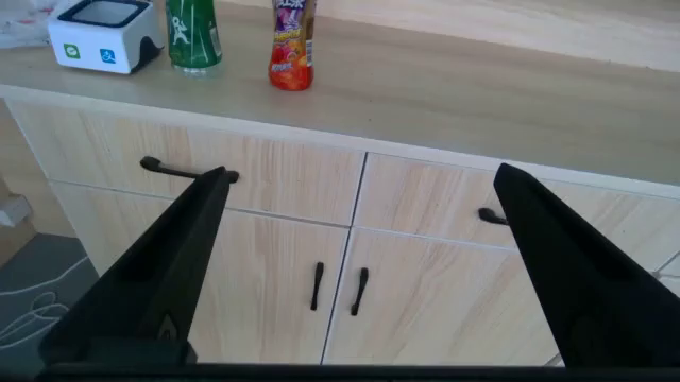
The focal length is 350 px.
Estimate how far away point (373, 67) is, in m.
0.570
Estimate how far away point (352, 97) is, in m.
0.487
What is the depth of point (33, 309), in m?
1.190
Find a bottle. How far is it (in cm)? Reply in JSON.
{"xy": [291, 65], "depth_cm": 45.3}
